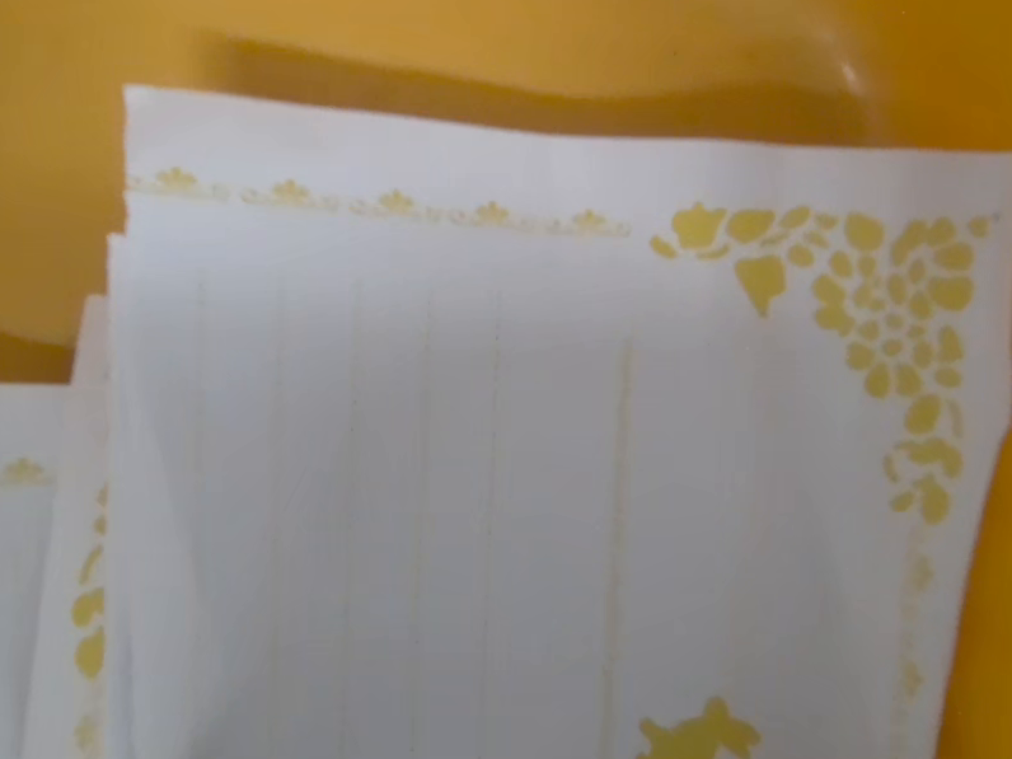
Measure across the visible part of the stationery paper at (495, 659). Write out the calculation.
True span ≈ 9.3 cm
Edges: (130, 631), (942, 694)
Apparent span = √((942 - 130)² + (694 - 631)²) = 814 px
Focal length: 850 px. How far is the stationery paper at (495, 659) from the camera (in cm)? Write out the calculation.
Distance from the camera = focal length · true span / apparent span = 850 · 9.3 / 814 = 9.7 cm
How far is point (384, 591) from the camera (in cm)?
9.4
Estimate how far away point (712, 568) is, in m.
0.096
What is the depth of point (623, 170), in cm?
9.4
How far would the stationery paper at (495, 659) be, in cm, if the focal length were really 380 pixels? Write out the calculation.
Distance from the camera = focal length · true span / apparent span = 380 · 9.3 / 814 = 4.3 cm
